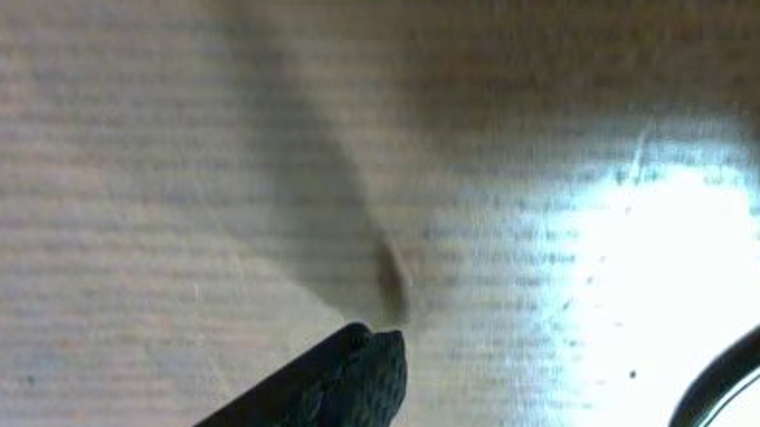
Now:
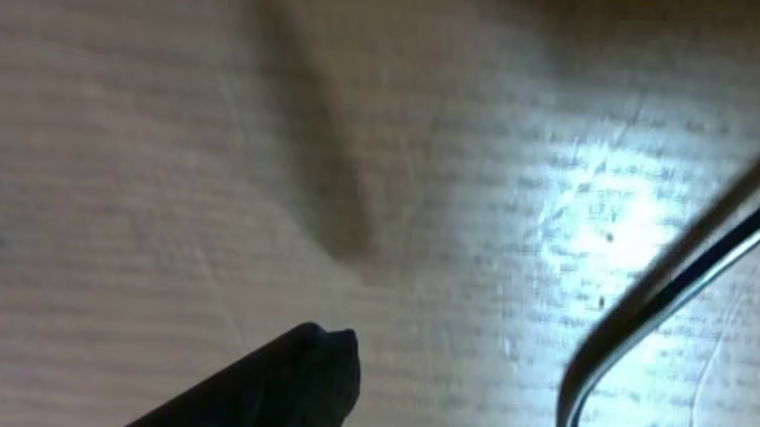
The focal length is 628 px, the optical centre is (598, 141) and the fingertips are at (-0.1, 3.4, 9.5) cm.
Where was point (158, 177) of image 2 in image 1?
[167, 308]
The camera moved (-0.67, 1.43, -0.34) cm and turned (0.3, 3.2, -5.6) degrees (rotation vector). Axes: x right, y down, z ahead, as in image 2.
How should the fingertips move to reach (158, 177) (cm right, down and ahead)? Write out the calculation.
Match in image 1: (167, 308)
Lens distortion: small
With the camera's turn undone = (167, 308) rotated by (-0.3, -3.2, 5.6) degrees = (97, 272)
Parallax in y = 272 - 177 = 95 px
Pixels from centre = 272 - 141 = 131 px
Depth = (focal length × move down - pixels from centre × move ahead) / parallax = (628 × 1.43 - 131 × (-0.34)) / 95 = (898.04 - (-44.54)) / 95 = 942.58 / 95 = 9.9 cm
Right of the camera = (x - centre x) × depth / focal length = (158 - 598) × 9.9 / 628 = -6.9 cm
Down from the camera = (y - centre y) × depth / focal length = (177 - 141) × 9.9 / 628 = 0.6 cm
Offset = (right, down, depth) - fingertips = (-6.9, 0.6, 9.9) - (-0.1, 3.4, 9.5) = (-6.8, -2.8, 0.4) cm
Between the fingers? no
